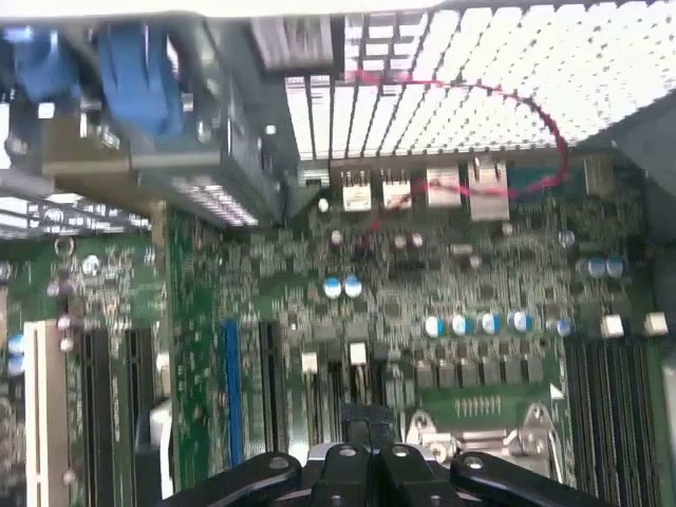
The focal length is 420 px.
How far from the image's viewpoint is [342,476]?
101 millimetres

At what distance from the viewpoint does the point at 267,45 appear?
0.060 metres

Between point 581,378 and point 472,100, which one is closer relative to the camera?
point 472,100

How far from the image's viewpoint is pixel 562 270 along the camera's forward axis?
0.201m

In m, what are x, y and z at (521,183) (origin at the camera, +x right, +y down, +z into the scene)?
(0.087, -0.036, 0.195)

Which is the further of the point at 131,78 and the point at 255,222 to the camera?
the point at 255,222

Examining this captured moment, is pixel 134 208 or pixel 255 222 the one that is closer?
pixel 134 208

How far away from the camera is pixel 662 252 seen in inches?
7.58

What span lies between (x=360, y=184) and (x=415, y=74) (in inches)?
3.49

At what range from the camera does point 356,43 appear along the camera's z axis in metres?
0.083

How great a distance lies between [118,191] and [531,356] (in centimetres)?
18.3

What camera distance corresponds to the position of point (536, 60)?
3.73 inches

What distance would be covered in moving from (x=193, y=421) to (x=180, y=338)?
3.0cm

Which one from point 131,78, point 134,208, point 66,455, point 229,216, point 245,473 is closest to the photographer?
point 131,78

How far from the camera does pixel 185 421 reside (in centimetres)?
13.1

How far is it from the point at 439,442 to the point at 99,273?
17.8 centimetres

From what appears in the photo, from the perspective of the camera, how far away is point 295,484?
10.3cm

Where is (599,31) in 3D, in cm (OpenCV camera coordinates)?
(5.4, -4.7, 8.4)

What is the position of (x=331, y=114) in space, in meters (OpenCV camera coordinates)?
(-0.001, -0.042, 0.121)

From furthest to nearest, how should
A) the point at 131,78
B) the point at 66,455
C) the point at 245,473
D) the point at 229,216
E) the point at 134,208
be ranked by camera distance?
the point at 66,455 → the point at 229,216 → the point at 134,208 → the point at 245,473 → the point at 131,78

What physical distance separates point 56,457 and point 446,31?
0.220m

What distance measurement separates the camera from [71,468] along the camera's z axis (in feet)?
0.611

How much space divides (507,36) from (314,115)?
0.182ft
